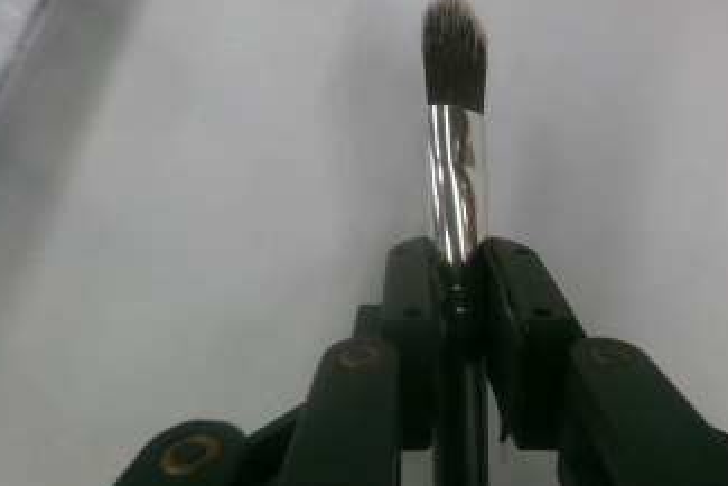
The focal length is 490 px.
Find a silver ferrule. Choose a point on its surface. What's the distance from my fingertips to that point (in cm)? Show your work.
Where the fingertips would meet: at (454, 281), depth: about 11.4 cm
Silver ferrule: at (455, 124), depth: about 8.7 cm
Forward = object depth - fingertip depth = 8.7 - 11.4 = -2.7 cm
Right of the fingertips: about -0.2 cm
Down from the fingertips: about -3.0 cm
Straight-line distance = sqrt(forward^2 + right^2 + down^2) = sqrt((-2.7)^2 + (-0.2)^2 + (-3.0)^2) = 4.0 cm
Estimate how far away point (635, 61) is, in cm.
13.1
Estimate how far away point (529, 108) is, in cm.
12.6
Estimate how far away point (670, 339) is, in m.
0.13
